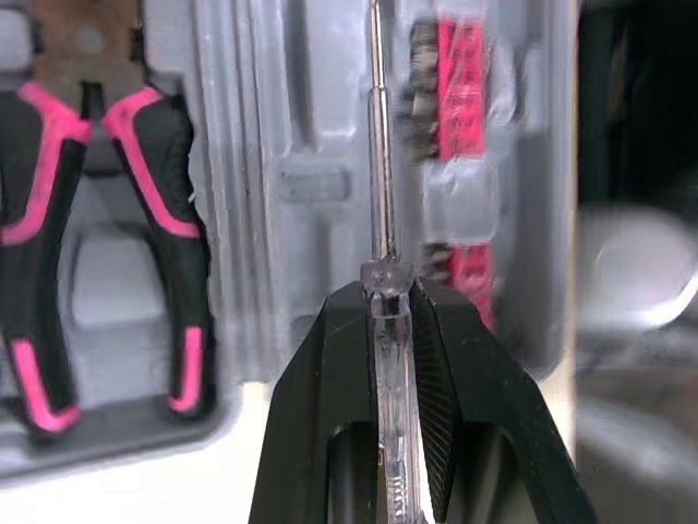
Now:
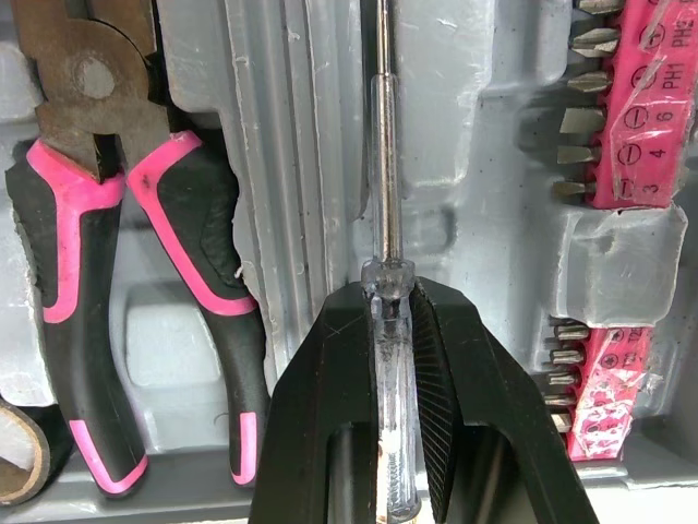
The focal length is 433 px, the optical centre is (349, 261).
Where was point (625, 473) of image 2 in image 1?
hidden
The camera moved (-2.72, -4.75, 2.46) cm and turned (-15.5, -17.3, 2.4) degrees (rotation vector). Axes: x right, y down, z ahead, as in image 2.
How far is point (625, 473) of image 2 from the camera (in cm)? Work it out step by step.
Match in image 1: hidden, so can't triangulate
Estimated depth ≈ 12.6 cm
